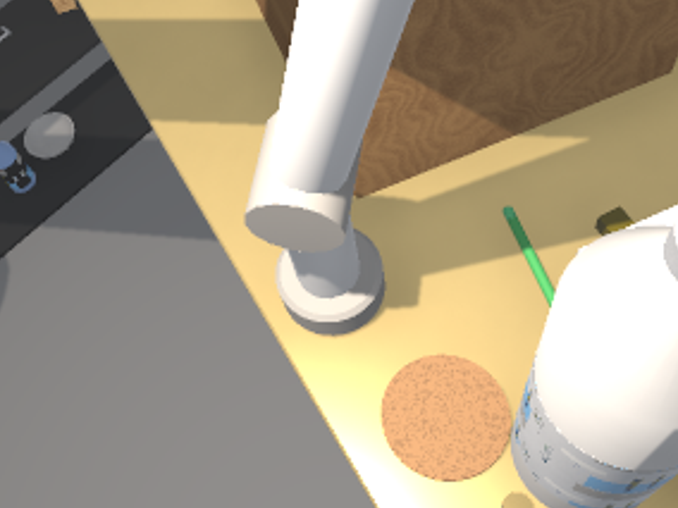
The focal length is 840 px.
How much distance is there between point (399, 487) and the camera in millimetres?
569

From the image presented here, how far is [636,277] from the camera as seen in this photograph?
0.323 m

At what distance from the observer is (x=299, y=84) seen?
14.66 inches

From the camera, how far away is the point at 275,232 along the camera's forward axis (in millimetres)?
484
